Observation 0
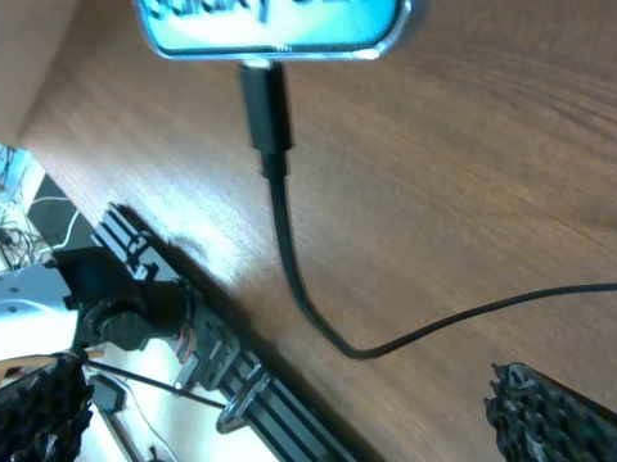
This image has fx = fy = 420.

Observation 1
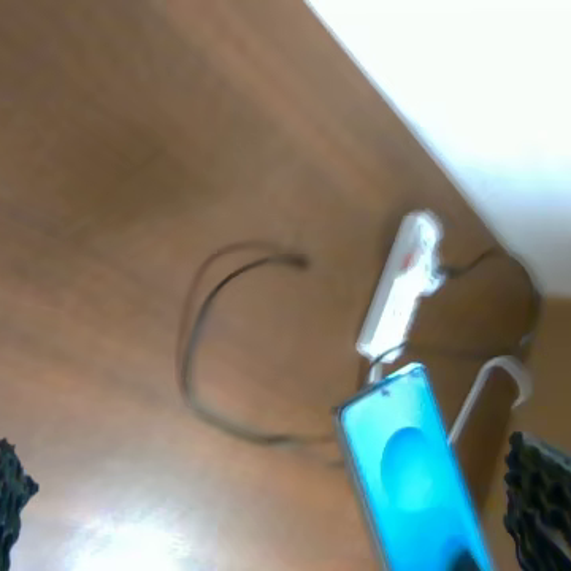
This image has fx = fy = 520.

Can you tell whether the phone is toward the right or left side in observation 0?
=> Left.
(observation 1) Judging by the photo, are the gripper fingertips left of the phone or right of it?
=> Left.
